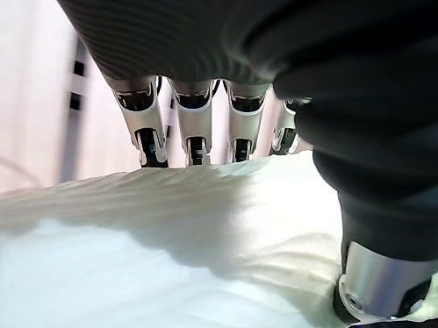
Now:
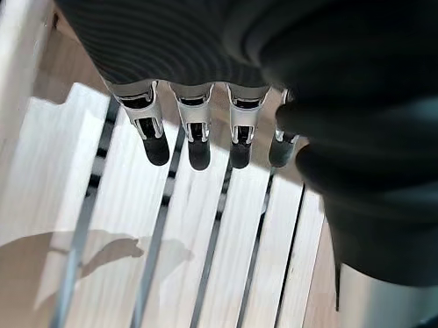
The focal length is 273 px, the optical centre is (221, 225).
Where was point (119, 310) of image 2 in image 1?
out of view
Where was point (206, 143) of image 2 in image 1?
moved
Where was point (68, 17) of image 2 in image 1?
on the gripper
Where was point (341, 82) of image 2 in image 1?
on the gripper
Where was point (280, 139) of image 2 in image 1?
moved
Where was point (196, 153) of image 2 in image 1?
moved
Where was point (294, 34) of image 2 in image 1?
on the gripper
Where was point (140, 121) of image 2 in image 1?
on the gripper
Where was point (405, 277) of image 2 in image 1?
on the gripper
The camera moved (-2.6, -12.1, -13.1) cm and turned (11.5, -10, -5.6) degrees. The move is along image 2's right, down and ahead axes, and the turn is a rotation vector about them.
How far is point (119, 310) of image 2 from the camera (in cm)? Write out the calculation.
Match in image 1: out of view, so can't triangulate
Estimated depth ≈ 27.1 cm
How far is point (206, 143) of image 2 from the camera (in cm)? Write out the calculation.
Match in image 1: it moved, so can't triangulate
Estimated depth ≈ 16.4 cm
